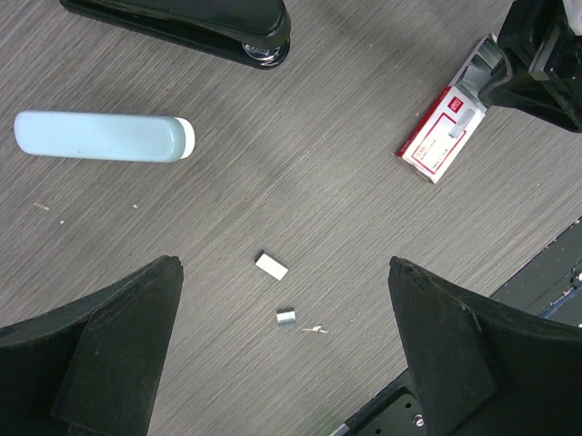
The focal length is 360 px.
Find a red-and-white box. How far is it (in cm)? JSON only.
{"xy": [441, 133], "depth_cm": 28.3}
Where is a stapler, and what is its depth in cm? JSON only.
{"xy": [247, 32], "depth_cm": 19.7}
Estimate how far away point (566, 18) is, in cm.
15.0
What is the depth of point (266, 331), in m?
0.32
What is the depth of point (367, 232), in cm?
30.8
